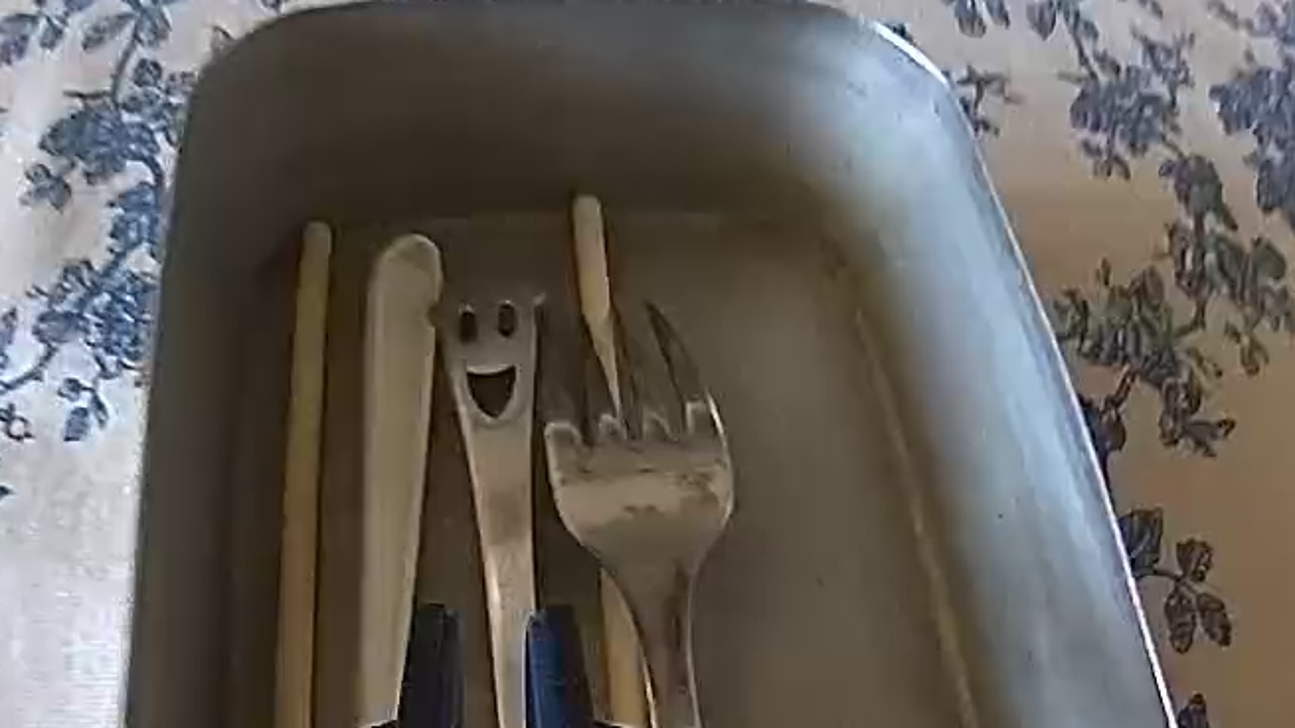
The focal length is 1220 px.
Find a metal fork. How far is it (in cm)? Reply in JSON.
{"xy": [635, 473], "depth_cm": 18.0}
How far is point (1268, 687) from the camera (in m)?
0.181
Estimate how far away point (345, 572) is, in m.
0.191
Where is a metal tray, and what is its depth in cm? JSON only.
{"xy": [932, 687], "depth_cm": 18.2}
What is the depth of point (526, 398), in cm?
20.1
